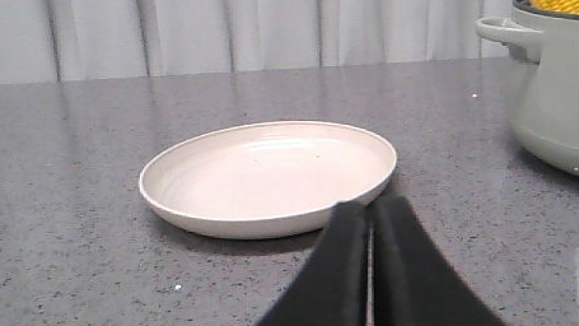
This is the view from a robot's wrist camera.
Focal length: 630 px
For alignment with the white plate at 261,180, the direction of travel is left.
To be level with the white plate at 261,180, the gripper must still advance 34 cm.
